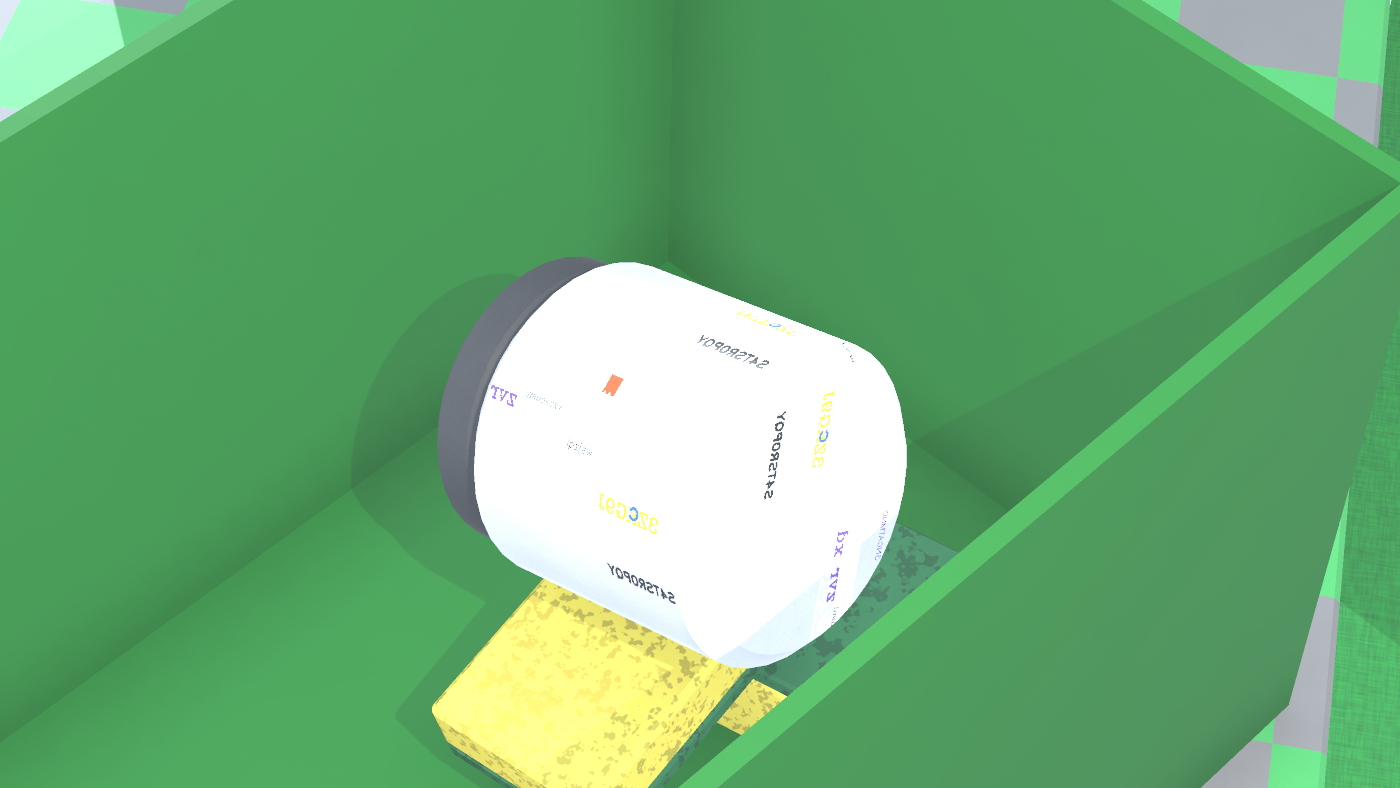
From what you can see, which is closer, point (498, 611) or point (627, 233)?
point (498, 611)

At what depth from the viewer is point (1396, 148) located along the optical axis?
2.155m

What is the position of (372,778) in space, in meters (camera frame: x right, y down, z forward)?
(-0.094, 0.111, 0.917)

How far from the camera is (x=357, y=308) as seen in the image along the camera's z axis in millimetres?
933

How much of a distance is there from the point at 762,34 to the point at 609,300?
0.464 ft

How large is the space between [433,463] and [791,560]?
8.05 inches

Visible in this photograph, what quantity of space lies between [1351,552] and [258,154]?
1197 mm

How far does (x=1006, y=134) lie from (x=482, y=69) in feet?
0.497

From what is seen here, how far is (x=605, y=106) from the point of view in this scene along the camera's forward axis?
3.186ft

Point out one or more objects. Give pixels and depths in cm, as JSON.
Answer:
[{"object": "jar", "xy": [674, 455], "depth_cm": 79.4}]

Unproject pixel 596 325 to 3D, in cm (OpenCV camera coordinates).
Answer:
(-2.7, -1.8, 82.7)

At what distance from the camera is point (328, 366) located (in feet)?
3.080

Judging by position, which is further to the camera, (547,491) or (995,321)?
(995,321)

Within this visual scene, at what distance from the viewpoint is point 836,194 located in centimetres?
95.9

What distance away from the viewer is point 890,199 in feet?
3.085

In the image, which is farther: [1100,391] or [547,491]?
[1100,391]

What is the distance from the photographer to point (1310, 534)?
865 mm

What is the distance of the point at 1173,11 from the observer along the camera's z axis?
1143mm
